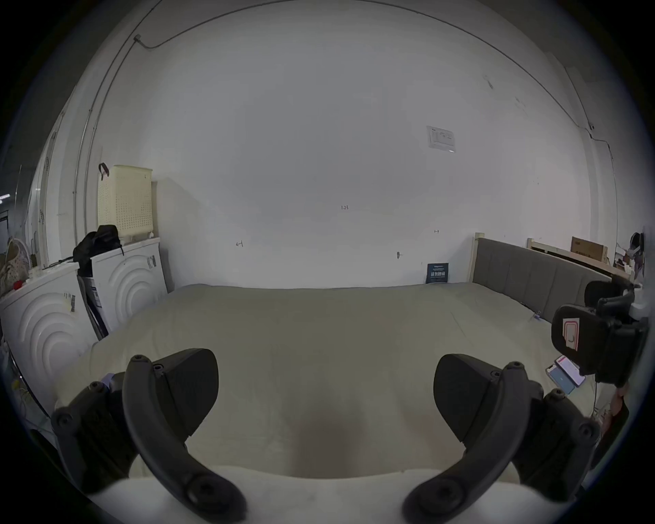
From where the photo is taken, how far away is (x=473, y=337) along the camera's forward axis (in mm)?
536

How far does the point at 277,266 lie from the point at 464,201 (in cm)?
131.4

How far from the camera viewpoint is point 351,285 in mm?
1177

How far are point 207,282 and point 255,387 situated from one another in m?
1.001

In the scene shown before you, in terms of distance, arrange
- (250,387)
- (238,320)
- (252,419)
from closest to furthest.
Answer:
(252,419) < (250,387) < (238,320)

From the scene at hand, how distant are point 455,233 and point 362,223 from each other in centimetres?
66.1

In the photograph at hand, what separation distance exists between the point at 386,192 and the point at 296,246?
0.619 meters

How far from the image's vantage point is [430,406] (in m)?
0.325

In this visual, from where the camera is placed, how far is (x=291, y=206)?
1.061 metres

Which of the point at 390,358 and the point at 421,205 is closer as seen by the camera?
the point at 390,358

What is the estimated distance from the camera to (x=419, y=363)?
1.552ft

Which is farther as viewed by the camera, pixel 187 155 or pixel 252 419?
pixel 187 155

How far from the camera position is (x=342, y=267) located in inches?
45.26

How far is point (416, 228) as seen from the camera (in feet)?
3.638

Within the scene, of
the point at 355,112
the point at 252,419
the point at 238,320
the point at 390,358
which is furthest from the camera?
the point at 355,112

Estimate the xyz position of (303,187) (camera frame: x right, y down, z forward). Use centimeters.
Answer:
(-13.9, -43.0, 103.6)

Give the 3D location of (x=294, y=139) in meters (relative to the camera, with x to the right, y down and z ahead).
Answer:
(-0.192, -0.720, 0.964)

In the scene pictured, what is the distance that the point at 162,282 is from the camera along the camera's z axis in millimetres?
996

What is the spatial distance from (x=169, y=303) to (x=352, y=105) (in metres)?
1.556

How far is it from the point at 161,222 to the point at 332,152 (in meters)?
1.272

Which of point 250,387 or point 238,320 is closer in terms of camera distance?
point 250,387

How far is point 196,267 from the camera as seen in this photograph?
1.126m

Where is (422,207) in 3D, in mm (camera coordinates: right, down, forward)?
(589, -342, 1080)
